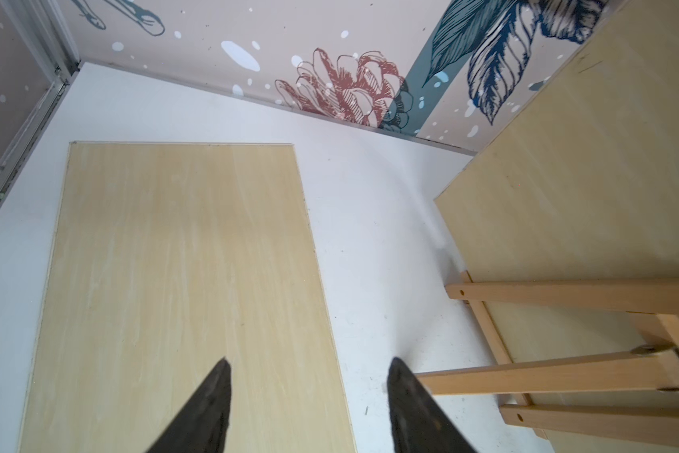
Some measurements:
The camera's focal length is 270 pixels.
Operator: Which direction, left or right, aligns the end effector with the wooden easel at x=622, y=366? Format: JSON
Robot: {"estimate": "right"}
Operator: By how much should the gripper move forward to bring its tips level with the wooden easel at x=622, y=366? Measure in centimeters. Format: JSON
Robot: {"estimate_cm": 5.7}
